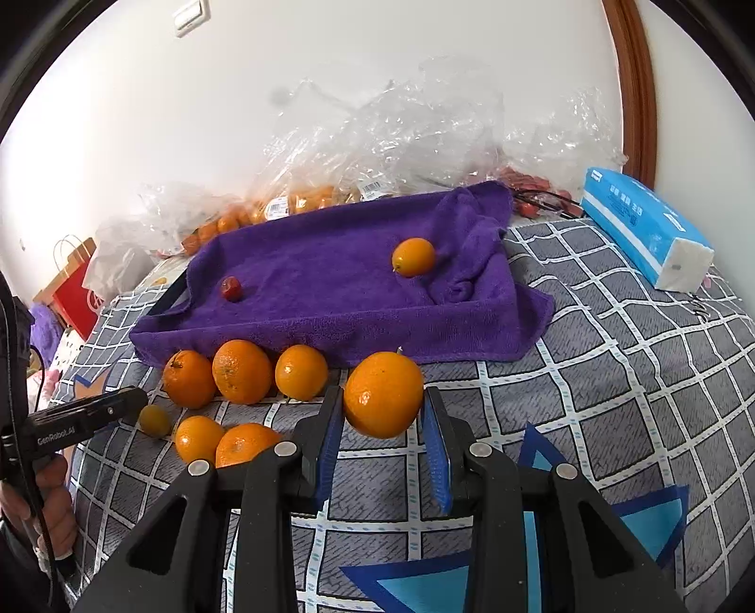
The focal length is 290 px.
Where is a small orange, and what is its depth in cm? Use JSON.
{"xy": [242, 441], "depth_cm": 12.1}
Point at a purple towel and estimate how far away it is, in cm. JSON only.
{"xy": [315, 275], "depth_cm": 27.2}
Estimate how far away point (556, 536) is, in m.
0.05
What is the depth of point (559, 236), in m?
0.25
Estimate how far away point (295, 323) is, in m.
0.17
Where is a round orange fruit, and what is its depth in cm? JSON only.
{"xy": [383, 390], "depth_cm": 10.5}
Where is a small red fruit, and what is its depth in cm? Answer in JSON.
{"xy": [229, 288], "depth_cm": 25.4}
